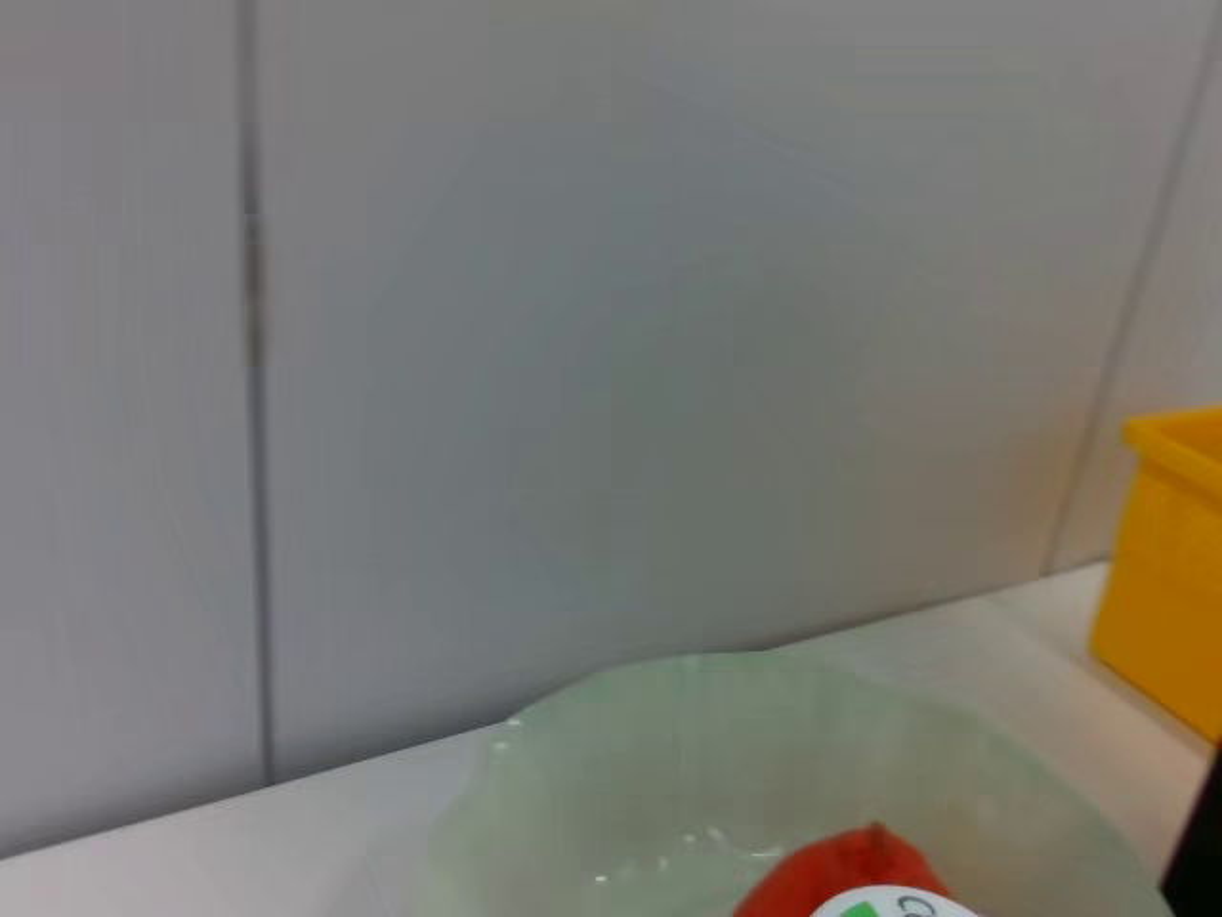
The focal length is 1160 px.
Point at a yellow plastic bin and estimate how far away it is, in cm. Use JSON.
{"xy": [1159, 616], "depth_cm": 49.6}
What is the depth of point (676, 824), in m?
0.408
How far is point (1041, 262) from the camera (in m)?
0.504
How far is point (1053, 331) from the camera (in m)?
0.529
